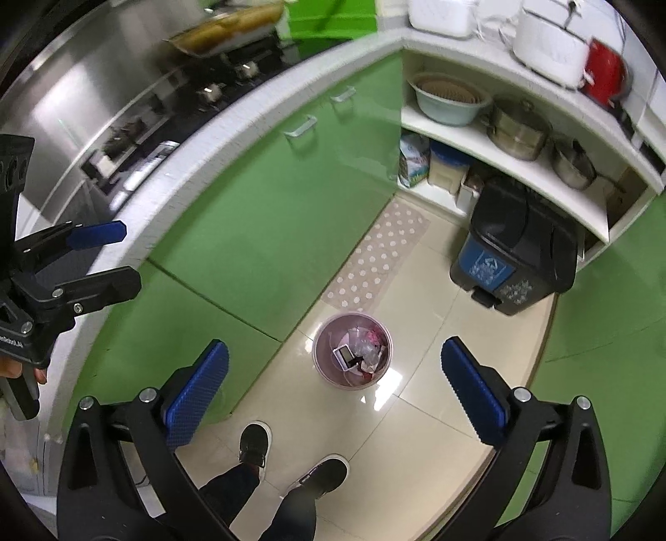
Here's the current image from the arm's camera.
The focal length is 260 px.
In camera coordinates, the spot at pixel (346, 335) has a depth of 836 mm.
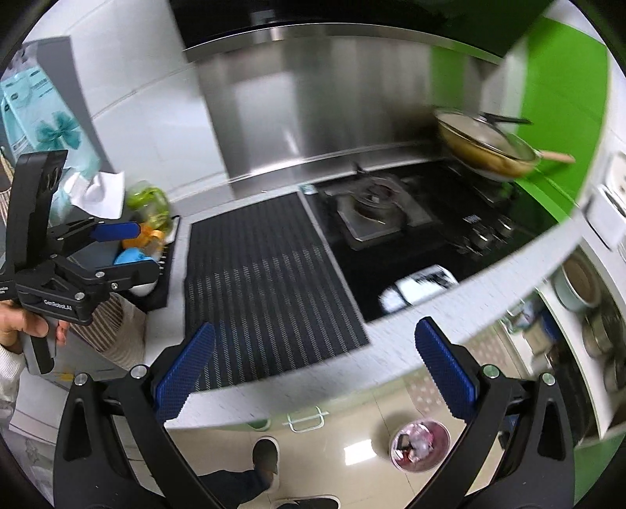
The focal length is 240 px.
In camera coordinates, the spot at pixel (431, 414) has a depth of 807 mm.
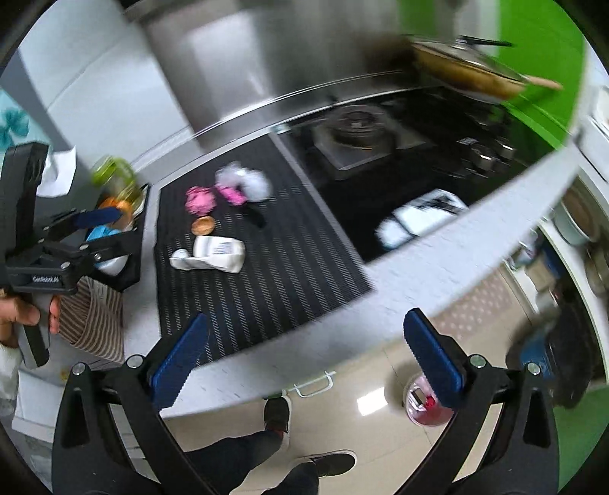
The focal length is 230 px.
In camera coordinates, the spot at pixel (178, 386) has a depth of 71 mm.
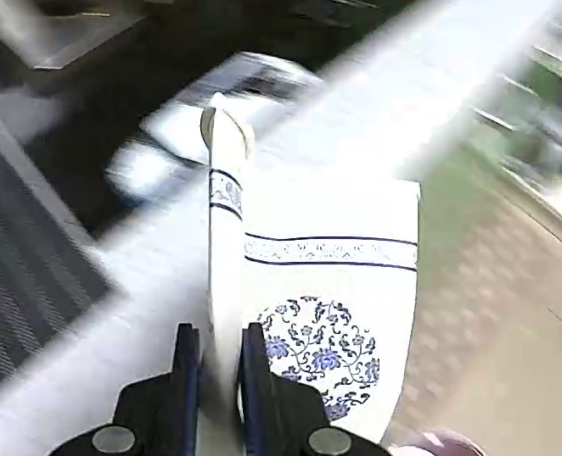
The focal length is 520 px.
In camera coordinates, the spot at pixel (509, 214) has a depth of 1214 mm.
